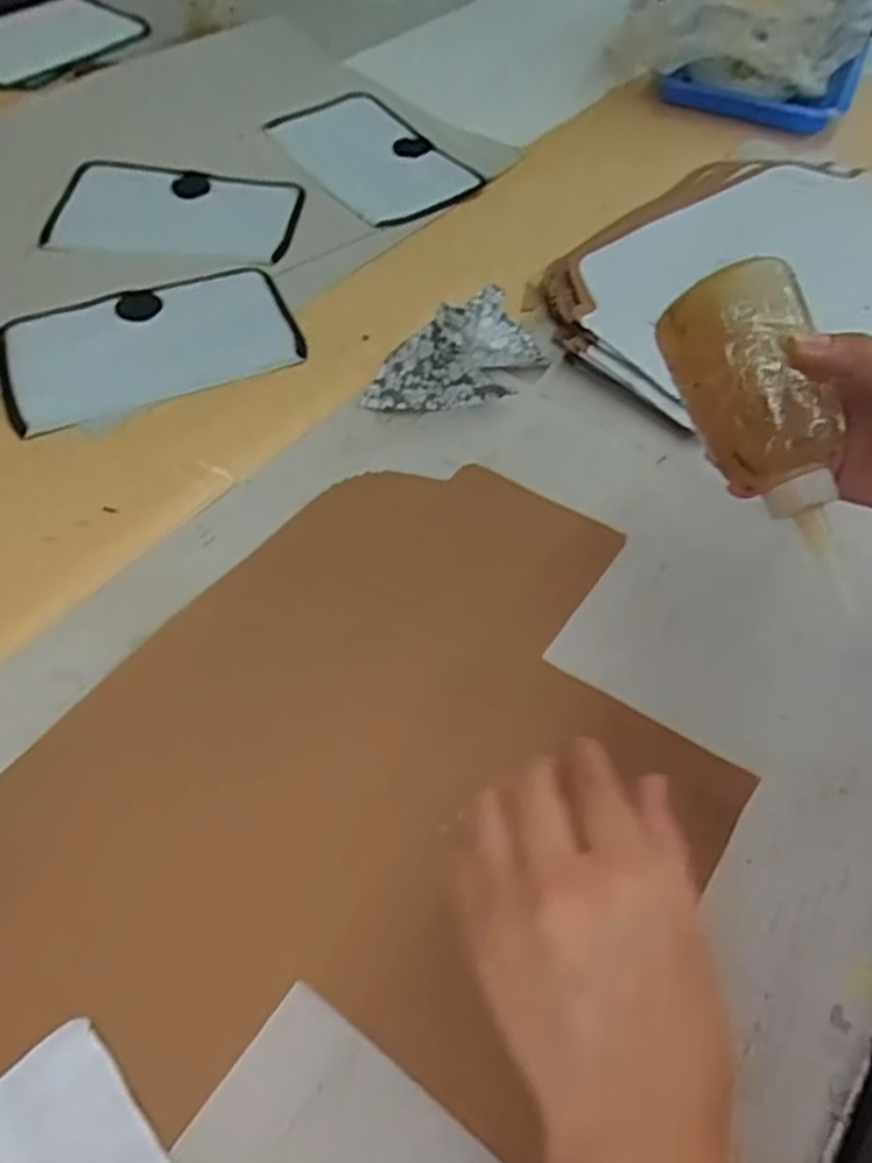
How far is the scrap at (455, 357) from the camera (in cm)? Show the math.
Opposite edges: (360, 404), (504, 304)
True span ≈ 12.9 cm
Apparent span = sqrt((504 - 360)^2 + (404 - 304)^2) = 175 px
Focal length ≈ 720 px
Depth = focal length * true span / apparent span = 720 * 12.9 / 175 = 53.1 cm
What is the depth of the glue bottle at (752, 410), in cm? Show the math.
Opposite edges: (717, 270), (847, 606)
True span ≈ 16.5 cm
Apparent span = sqrt((847 - 717)^2 + (606 - 270)^2) = 360 px
Depth = focal length * true span / apparent span = 720 * 16.5 / 360 = 33.0 cm
